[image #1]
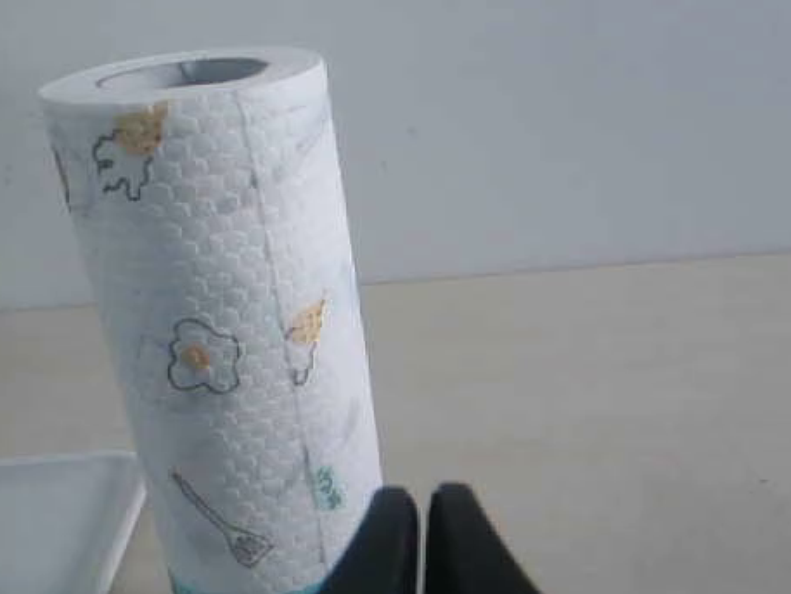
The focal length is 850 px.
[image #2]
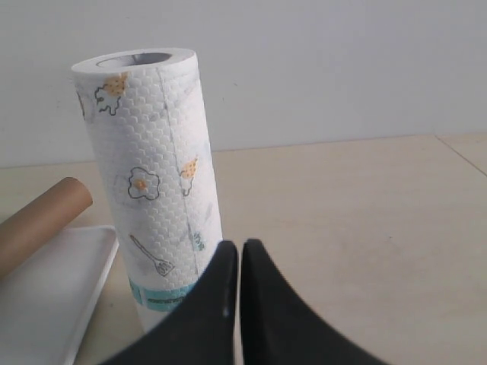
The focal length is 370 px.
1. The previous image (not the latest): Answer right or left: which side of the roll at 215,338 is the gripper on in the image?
right
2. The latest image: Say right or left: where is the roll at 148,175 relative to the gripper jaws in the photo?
left
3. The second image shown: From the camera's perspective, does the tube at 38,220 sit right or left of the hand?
left
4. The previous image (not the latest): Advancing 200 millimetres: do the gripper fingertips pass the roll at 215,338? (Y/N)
Y
